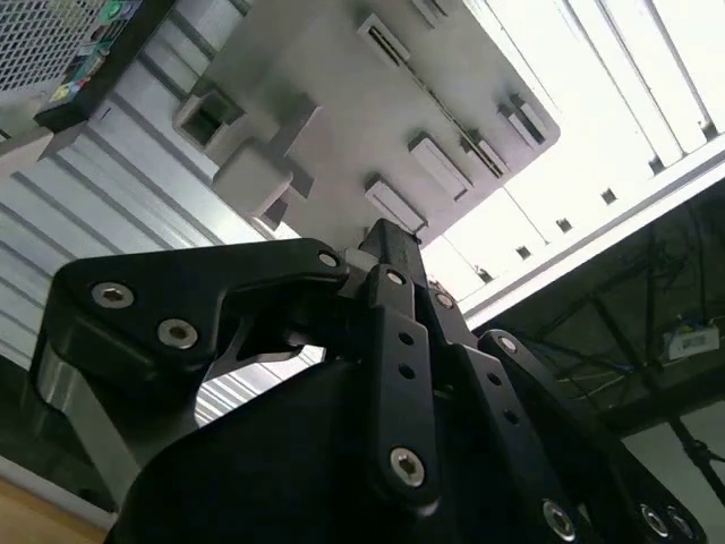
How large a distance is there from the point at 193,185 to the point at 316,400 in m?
0.332

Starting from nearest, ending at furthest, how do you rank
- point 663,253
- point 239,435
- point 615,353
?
point 239,435
point 663,253
point 615,353

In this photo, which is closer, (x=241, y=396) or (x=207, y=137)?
(x=207, y=137)

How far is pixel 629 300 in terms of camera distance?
1.341m

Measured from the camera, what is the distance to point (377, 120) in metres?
0.329

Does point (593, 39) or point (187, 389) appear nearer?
point (187, 389)

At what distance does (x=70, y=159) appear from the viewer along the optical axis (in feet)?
1.191

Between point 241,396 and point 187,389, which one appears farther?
point 241,396

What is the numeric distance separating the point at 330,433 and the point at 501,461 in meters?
0.029

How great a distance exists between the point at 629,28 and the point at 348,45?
0.189m

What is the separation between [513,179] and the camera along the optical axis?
358 mm

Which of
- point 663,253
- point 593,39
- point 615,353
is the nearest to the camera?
point 593,39

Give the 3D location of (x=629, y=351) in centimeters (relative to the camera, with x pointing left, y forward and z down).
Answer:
(-83.5, 138.4, 25.9)

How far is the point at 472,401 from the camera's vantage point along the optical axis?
0.293 ft

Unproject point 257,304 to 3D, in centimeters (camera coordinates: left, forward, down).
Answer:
(2.3, 10.2, 0.8)

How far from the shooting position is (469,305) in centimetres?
42.3

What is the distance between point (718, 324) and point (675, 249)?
1.166 ft

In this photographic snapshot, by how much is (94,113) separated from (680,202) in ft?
1.533

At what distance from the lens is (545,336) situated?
1.407 metres

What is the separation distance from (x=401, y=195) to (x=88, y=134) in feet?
0.828

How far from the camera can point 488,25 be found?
30.1 cm

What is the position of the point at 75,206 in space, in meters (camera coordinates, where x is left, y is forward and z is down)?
(0.248, 0.386, -0.054)

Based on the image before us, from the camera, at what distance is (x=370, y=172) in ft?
1.150
